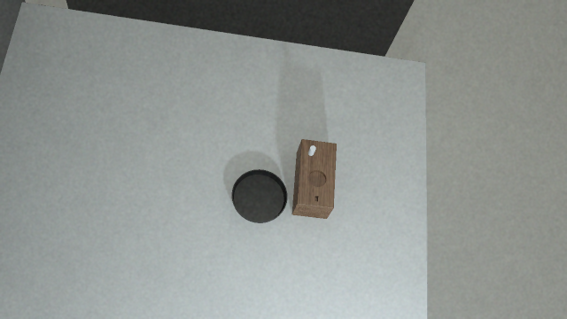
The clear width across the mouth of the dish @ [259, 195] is 0.090 meters.
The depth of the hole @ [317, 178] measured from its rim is 0.008 meters.
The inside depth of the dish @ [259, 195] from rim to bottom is 0.013 meters.
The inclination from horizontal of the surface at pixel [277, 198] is 0°.
